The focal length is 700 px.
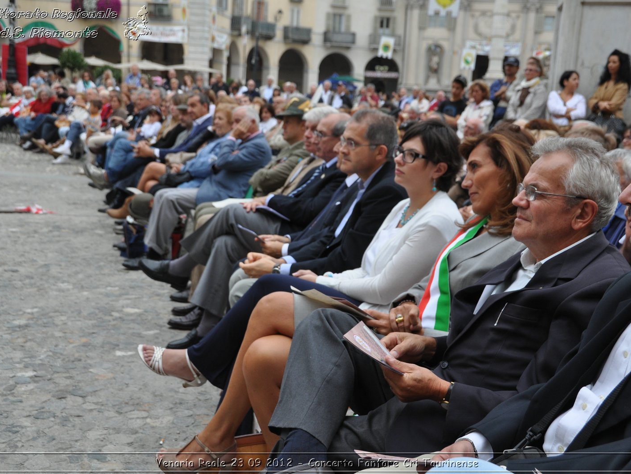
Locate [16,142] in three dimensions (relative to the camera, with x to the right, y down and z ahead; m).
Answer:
(-7.45, -2.36, 17.37)

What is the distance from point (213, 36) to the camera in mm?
40392

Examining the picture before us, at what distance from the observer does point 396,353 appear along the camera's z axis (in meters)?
2.51

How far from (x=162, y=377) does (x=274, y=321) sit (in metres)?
1.37

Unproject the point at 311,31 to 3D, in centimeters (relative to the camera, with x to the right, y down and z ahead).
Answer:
(-36, -1658, 5631)

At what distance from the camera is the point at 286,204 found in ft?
16.6

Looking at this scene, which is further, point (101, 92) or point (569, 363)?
point (101, 92)

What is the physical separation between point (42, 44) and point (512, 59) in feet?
111

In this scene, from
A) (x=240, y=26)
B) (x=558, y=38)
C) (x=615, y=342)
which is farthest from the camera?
(x=240, y=26)

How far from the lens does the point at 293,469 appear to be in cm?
208

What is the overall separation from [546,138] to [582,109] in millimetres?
5351

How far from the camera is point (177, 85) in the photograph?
19.4 metres

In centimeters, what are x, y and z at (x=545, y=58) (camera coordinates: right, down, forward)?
(569, -442, 1722)

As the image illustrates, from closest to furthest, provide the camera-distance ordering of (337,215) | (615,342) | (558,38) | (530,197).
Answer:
(615,342) < (530,197) < (337,215) < (558,38)

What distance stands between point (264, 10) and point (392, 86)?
1258 centimetres

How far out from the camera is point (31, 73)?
34510 mm

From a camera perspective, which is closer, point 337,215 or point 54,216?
point 337,215

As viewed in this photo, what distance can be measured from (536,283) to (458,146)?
1175mm

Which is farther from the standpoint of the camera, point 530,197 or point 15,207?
point 15,207

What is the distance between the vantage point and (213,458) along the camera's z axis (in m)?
2.76

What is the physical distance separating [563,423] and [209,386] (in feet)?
8.30

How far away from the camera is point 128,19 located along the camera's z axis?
5602 millimetres

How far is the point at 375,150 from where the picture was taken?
4093 mm
